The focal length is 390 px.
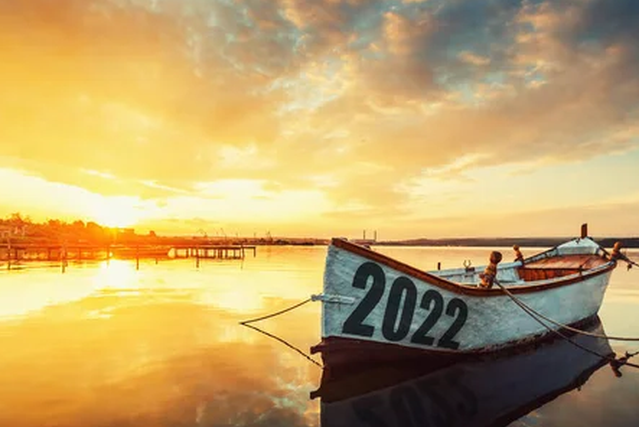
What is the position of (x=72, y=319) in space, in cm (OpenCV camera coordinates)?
(-833, 370, 1396)

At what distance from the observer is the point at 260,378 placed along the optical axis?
26.5ft

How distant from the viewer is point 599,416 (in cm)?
589

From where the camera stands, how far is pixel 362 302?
7.76m

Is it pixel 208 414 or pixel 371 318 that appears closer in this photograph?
pixel 208 414

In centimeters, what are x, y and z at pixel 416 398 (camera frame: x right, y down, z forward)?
(180, 345, 684)

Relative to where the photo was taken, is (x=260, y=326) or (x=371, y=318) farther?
(x=260, y=326)

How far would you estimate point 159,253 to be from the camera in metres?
72.6

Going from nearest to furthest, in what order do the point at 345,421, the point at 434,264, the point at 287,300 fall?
the point at 345,421
the point at 287,300
the point at 434,264

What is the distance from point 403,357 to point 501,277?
7298 millimetres

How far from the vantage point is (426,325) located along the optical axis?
800 centimetres

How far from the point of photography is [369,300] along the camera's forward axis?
305 inches

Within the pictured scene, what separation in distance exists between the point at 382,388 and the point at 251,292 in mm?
15712

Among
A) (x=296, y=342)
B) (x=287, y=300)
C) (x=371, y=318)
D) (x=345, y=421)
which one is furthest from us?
(x=287, y=300)

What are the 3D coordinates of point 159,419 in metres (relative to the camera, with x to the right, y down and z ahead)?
(-2.49, 3.27, 6.20)

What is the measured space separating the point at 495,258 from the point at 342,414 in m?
4.67

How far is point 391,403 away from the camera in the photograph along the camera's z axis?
6.68 metres

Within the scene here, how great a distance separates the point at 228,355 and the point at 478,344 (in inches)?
242

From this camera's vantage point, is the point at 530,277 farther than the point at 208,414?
Yes

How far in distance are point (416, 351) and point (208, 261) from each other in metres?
49.7

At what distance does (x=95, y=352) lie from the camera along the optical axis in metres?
10.0

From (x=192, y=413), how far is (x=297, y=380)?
2.34 metres

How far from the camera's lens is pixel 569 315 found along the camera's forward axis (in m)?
10.9
